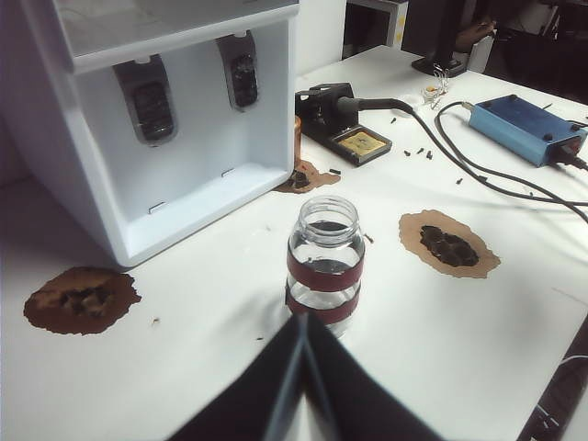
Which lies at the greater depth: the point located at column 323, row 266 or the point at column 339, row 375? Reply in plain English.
Of the point located at column 323, row 266 and the point at column 339, row 375, the more remote from the camera is the point located at column 323, row 266.
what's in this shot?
A clear glass jar with dark red bands stands on a white table in front of a gripper, with brown irregular patches on the surface, a white box-like unit with two dark slots, a soldering station-like holder and a blue box with cables behind it.
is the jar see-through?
Yes, it's clear.
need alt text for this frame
Wrist camera view of a gripper facing an open glass jar on a white workbench.
